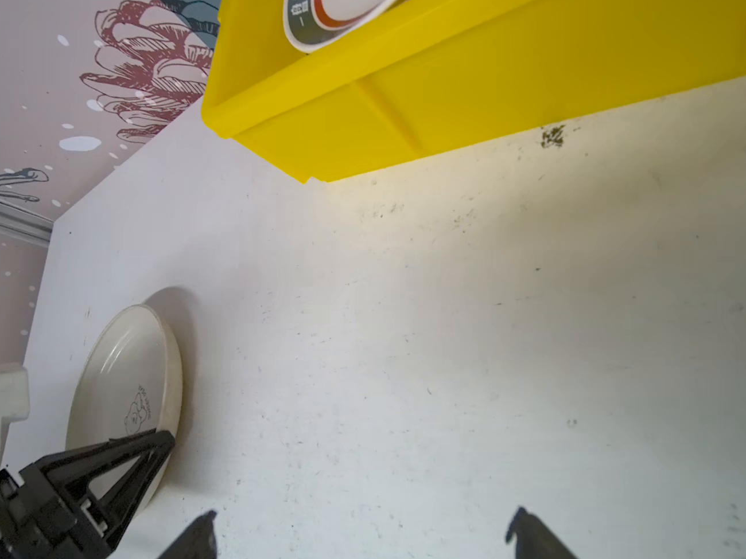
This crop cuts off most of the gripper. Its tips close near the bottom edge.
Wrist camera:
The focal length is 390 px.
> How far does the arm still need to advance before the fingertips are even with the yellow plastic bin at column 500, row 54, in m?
approximately 0.131 m
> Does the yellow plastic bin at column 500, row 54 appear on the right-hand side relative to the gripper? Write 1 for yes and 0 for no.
1
